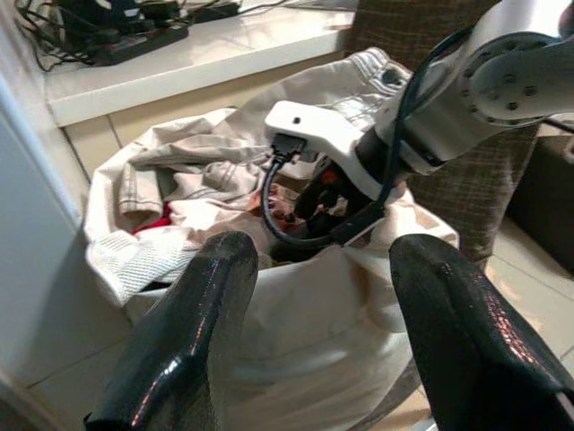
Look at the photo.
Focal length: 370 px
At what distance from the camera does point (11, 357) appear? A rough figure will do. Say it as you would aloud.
thirty-six centimetres
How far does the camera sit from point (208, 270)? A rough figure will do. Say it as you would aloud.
seven centimetres
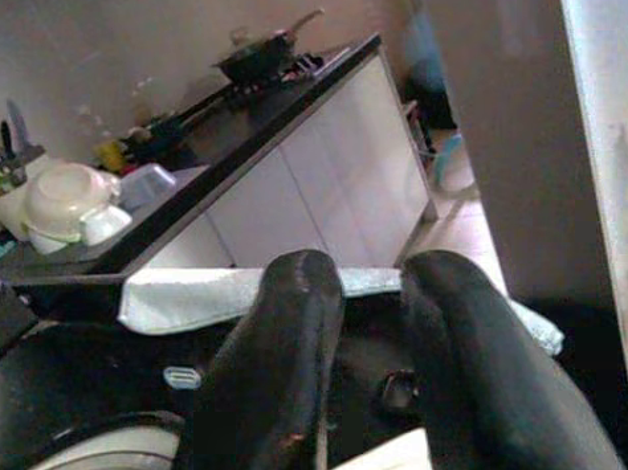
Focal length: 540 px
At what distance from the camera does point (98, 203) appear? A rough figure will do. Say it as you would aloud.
one hundred eleven centimetres
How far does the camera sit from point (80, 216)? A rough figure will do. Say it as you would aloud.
one hundred nine centimetres
